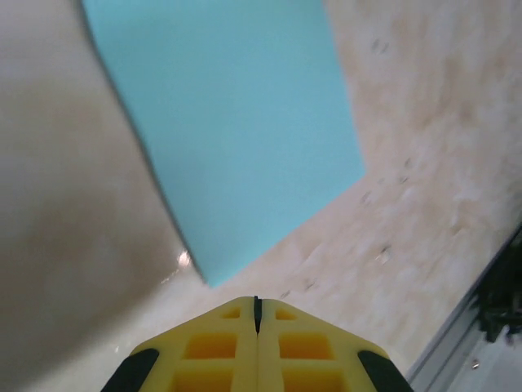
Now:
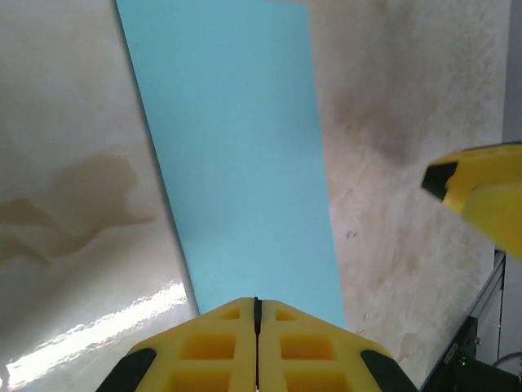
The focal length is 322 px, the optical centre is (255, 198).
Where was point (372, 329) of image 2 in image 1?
[418, 181]
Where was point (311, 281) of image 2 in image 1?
[328, 93]
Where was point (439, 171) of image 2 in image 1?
out of view
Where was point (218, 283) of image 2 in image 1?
[195, 59]
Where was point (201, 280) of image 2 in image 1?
[169, 48]
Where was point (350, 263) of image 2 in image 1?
[381, 85]
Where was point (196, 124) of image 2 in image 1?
out of view
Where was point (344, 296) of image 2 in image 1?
[377, 128]
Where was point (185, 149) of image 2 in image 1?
out of view
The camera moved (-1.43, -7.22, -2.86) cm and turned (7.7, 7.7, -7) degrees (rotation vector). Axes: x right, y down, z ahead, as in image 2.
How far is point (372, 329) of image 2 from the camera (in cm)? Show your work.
Match in image 1: (418, 181)
Lens distortion: small
Without the rotation = (418, 181) rotated by (-7.7, -7.7, 7) degrees = (366, 241)
Parallax in y = 241 - 329 = -88 px
Pixels from centre = 241 - 198 = 43 px
Depth = (focal length × move down - pixels from centre × move ahead) / parallax = (322 × (-7.22) - 43 × (-2.86)) / (-88) = (-2324.84 - (-122.98)) / (-88) = -2201.86 / (-88) = 25.0 cm
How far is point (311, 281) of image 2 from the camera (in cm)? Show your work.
Match in image 1: (328, 93)
Lens distortion: small
Without the rotation = (328, 93) rotated by (-7.7, -7.7, 7) degrees = (291, 147)
Parallax in y = 147 - 281 = -134 px
Pixels from centre = 147 - 198 = -51 px
Depth = (focal length × move down - pixels from centre × move ahead) / parallax = (322 × (-7.22) - (-51) × (-2.86)) / (-134) = (-2324.84 - 145.86) / (-134) = -2470.7 / (-134) = 18.4 cm
